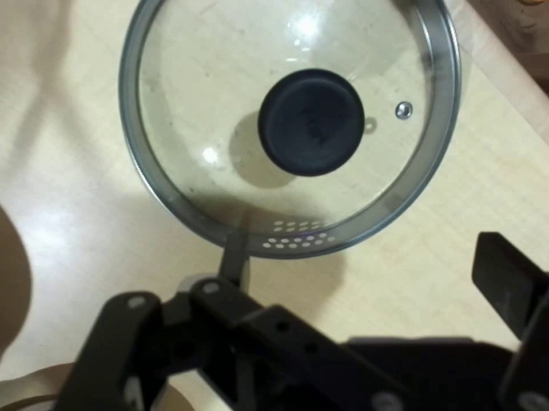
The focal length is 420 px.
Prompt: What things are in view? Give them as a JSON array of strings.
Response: ["glass lid", "black gripper", "pale wood-look surface"]

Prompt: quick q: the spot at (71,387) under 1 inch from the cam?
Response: No.

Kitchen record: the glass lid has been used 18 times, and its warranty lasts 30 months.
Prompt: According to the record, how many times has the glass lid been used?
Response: The record says the glass lid has been used 18 times.

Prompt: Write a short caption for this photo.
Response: Glass lid near a robot gripper

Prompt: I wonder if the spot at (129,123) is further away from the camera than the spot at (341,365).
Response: Yes.

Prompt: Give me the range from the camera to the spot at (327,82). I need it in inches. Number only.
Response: 7.8

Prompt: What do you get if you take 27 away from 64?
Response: Taking 27 away from 64 leaves 37.

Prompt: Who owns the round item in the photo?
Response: The photo can't show that.

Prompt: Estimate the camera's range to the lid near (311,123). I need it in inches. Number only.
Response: 8.1

